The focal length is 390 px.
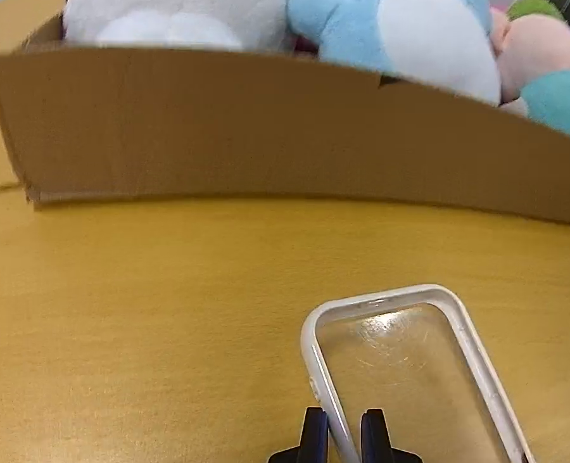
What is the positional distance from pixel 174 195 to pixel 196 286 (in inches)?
2.36

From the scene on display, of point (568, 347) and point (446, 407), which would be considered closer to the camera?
point (446, 407)

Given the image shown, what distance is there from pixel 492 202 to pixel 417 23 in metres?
0.126

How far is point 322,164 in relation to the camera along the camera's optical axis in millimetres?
193

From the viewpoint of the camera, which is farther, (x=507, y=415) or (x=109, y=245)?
(x=109, y=245)

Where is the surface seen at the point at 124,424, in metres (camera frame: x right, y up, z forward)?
(-0.061, -0.066, 0.121)

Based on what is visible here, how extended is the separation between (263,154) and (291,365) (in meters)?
0.097

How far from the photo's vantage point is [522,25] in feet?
0.809

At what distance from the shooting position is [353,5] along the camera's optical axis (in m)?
0.198

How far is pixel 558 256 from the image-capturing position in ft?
0.752

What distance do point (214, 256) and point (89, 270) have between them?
0.060 meters

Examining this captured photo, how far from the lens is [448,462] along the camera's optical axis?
12.4 centimetres

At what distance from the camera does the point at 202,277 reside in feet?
0.561

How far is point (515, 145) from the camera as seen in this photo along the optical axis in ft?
0.617

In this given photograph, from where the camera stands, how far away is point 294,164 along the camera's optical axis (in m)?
0.191

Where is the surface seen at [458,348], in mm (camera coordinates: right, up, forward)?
(79, -51, 159)

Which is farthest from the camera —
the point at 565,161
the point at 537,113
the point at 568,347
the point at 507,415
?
the point at 537,113

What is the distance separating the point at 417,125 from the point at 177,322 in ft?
0.461

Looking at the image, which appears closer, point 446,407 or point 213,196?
point 446,407

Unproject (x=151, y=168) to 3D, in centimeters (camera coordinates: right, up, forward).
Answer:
(-6.4, 3.2, 17.9)

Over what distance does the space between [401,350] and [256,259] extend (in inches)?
3.06

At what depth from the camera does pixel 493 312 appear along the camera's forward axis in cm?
18.3

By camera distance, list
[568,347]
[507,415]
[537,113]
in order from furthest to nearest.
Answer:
[537,113] → [568,347] → [507,415]
